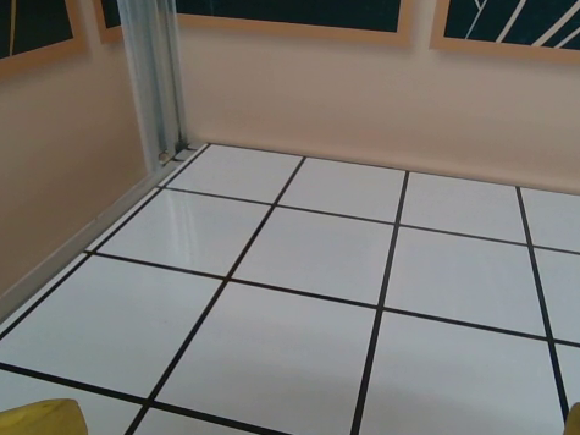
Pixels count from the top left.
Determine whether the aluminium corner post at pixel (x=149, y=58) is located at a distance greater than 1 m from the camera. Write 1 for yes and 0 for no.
0
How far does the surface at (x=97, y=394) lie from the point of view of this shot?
~0.237 m
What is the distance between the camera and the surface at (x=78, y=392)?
~0.238 m
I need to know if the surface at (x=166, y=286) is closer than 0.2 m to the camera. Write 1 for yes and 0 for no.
0
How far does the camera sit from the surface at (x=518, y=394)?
~0.234 m
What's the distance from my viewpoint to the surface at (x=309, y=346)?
~0.264 m
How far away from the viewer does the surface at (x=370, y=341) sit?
~0.267 m
